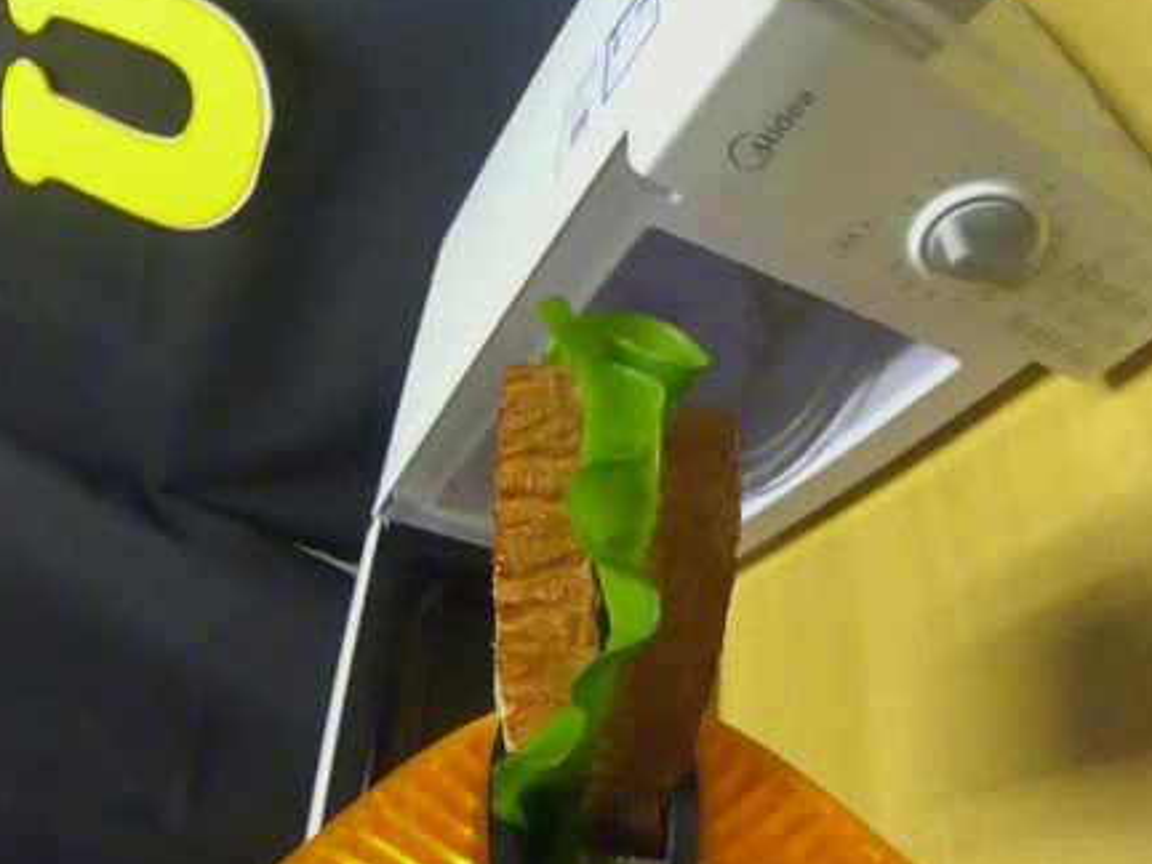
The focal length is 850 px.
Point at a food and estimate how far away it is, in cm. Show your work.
Pixel: (612, 566)
Endpoints: (496, 608), (722, 610)
Apparent size = √((722 - 496)² + (610 - 608)²) = 226 px
True size ≈ 3.1 cm
Distance = focal length · true size / apparent size = 850 · 3.1 / 226 = 11.7 cm
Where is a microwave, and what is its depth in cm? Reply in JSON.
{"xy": [814, 166], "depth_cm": 25.1}
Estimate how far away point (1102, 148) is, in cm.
28.3
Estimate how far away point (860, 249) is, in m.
0.28
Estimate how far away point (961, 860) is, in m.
0.30
